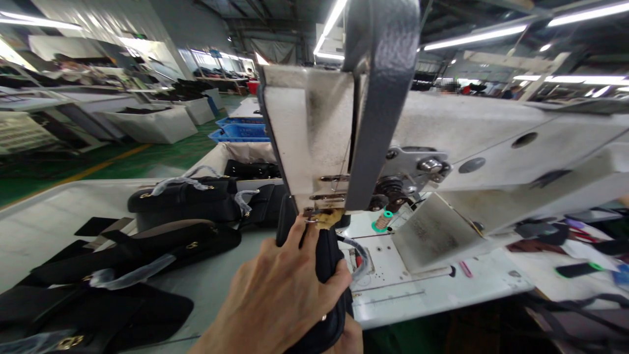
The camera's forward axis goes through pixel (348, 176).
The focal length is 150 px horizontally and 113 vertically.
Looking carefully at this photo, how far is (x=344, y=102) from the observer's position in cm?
8.2

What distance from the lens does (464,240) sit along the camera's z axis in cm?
28.5

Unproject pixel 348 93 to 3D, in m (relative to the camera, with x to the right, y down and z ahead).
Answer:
(0.000, -0.058, 0.081)

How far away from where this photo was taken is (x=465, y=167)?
0.426ft

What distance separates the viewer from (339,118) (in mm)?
86

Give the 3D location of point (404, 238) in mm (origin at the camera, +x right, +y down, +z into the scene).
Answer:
(181, 262, 494)

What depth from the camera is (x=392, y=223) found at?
24.59 inches

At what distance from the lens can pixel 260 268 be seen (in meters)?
0.147

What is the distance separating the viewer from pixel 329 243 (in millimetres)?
216

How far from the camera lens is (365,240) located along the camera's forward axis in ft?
1.854

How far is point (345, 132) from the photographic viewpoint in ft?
0.299
